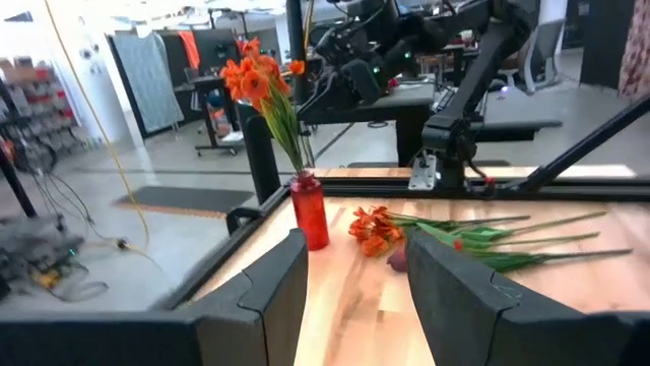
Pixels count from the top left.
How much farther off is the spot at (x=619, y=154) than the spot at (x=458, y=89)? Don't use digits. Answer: Seven feet.
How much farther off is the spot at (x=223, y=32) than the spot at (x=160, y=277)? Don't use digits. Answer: Seven feet.
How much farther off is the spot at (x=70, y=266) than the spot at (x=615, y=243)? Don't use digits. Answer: Six feet.
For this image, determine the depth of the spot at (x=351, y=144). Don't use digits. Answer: Thirteen feet.
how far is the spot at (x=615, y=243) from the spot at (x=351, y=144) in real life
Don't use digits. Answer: Eleven feet.
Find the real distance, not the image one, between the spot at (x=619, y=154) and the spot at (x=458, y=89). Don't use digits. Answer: Ten feet.
